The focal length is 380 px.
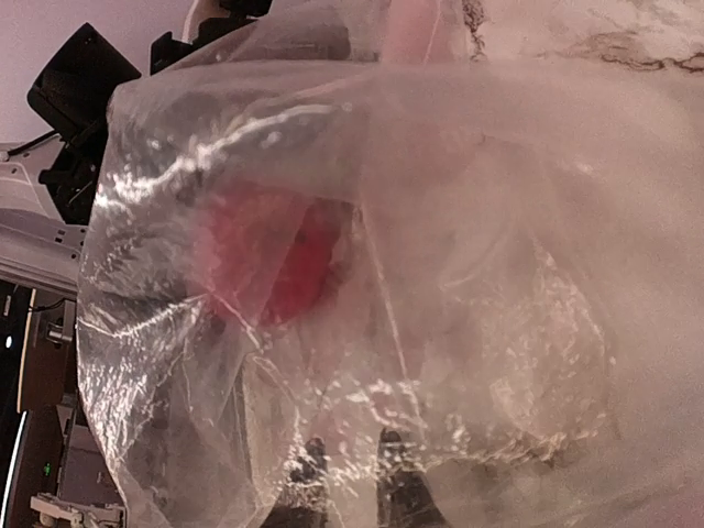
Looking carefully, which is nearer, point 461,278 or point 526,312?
point 526,312

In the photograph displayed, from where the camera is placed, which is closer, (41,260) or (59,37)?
(41,260)

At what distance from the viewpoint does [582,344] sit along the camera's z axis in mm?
75

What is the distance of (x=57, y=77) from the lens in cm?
17.0

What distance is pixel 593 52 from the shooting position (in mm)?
84

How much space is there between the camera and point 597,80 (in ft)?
0.27

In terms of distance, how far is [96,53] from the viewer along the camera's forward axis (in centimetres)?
18.1

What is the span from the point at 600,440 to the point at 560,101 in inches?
3.63

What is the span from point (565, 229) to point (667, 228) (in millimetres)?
28

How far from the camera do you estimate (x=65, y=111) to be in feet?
0.63

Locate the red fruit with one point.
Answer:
[274, 253]

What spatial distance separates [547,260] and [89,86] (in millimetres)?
258

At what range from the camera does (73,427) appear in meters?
2.70

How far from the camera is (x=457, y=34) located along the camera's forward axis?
146 millimetres

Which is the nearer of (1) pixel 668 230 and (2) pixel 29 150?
(1) pixel 668 230

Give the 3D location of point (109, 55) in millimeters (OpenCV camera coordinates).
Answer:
(-152, -133, 189)

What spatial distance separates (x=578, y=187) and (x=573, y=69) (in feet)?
0.13

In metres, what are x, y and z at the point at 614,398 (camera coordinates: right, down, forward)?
(0.059, 0.030, 0.064)
